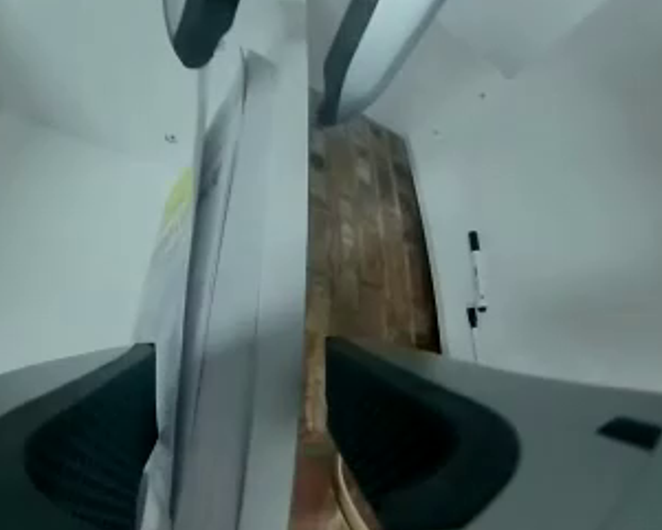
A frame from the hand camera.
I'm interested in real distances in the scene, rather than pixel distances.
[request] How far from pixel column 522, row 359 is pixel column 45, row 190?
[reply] Around 0.673m, point to point.
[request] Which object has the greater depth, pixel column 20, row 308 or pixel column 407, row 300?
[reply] Pixel column 407, row 300, it's more distant.
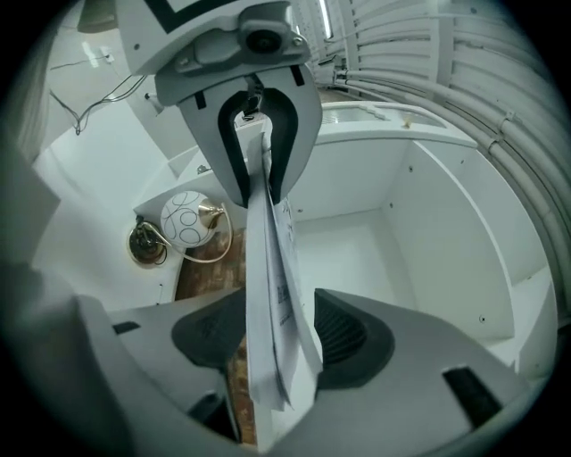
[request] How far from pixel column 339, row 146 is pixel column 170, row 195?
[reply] Around 0.417m, point to point.
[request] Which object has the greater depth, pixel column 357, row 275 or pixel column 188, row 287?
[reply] Pixel column 188, row 287, it's more distant.
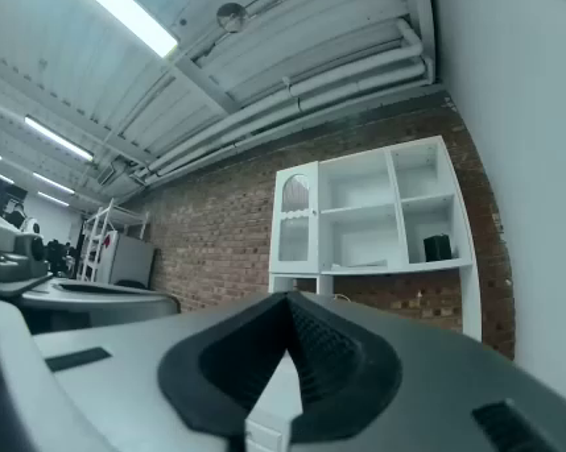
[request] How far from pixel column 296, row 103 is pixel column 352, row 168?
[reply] Around 0.758m, point to point.
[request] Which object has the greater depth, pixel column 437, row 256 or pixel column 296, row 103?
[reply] Pixel column 296, row 103, it's more distant.
